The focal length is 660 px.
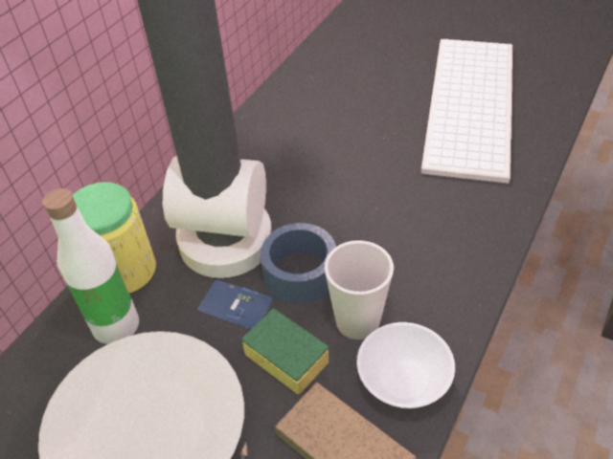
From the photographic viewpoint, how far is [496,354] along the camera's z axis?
172.1cm

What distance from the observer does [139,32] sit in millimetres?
1227

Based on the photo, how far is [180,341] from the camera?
809 mm

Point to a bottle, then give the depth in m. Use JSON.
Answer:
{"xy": [90, 272], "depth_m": 0.735}

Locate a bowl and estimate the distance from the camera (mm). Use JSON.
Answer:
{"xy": [405, 365], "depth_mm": 793}

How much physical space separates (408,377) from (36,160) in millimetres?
719

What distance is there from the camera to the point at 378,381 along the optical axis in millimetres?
779

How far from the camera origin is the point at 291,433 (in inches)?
28.46

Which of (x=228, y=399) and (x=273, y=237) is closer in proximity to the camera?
(x=228, y=399)

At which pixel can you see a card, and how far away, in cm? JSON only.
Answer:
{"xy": [235, 304], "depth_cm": 86.8}

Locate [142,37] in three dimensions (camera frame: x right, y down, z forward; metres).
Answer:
(-0.306, -0.358, 1.240)

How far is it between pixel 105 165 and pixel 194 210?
512 mm

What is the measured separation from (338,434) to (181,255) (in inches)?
13.61

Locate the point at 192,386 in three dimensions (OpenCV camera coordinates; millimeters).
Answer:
(-134, 186, 786)

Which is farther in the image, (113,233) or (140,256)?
(140,256)

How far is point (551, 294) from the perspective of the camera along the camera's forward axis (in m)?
1.84

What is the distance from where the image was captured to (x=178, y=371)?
0.80 m

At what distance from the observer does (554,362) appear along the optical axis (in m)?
1.70

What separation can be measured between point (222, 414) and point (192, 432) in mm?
39

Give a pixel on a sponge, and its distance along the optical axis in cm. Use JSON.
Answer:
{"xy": [285, 350], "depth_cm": 77.7}

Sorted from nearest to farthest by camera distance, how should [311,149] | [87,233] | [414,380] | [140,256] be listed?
[87,233], [414,380], [140,256], [311,149]
